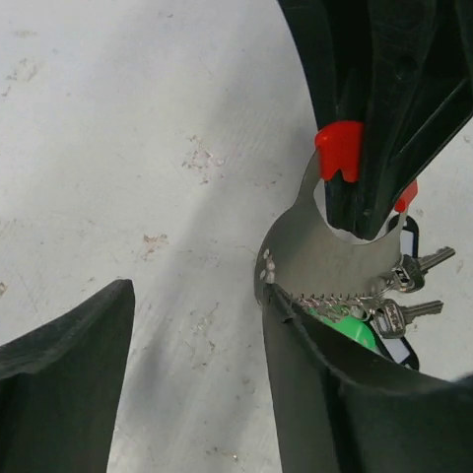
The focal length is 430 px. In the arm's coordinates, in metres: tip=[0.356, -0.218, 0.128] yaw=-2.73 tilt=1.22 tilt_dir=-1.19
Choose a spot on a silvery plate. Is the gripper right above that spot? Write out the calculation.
Silvery plate: at (318, 251)
Where the gripper would land: (185, 331)
Gap right in the image ~ 0.066 m
Gap up in the image ~ 0.034 m
Image right, in the arm's axes = (cos(yaw), sin(yaw)) = (cos(-2.73), sin(-2.73)) = (-0.916, -0.400)
Image up, in the arm's axes = (-sin(yaw), cos(yaw)) = (0.400, -0.916)
Move = gap right * image right + gap up * image up = 0.066 * (-0.916, -0.400) + 0.034 * (0.400, -0.916) = (-0.047, -0.058) m
Goal = tip + move = (0.356, -0.218) + (-0.047, -0.058) = (0.309, -0.276) m
Distance to move = sqrt((-0.047)**2 + (-0.058)**2) = 0.075 m
Lined up (within 0.02 m)? 0.075 >= 0.02, so no
